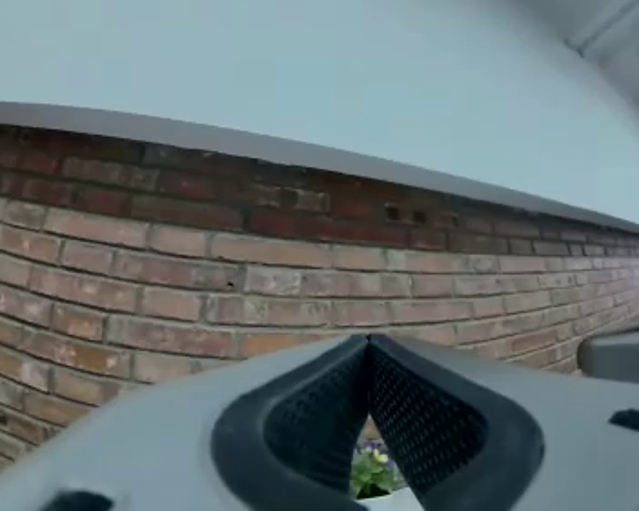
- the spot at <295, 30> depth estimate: 19.7 inches
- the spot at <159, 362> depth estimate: 18.7 inches
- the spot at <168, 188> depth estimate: 20.7 inches
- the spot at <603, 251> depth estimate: 34.2 inches
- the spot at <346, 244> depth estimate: 23.4 inches
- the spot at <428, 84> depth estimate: 22.5 inches
